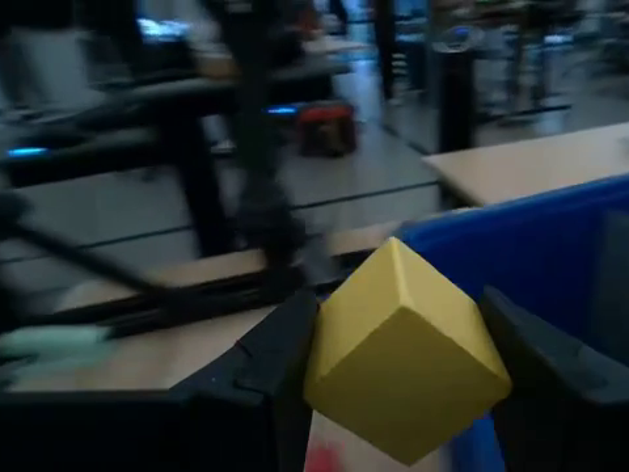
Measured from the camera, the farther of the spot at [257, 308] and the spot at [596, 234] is the spot at [257, 308].
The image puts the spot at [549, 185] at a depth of 88.0 centimeters.
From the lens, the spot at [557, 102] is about 352.0 centimeters away.
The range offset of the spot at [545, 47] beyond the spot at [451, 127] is 212.0 centimeters.
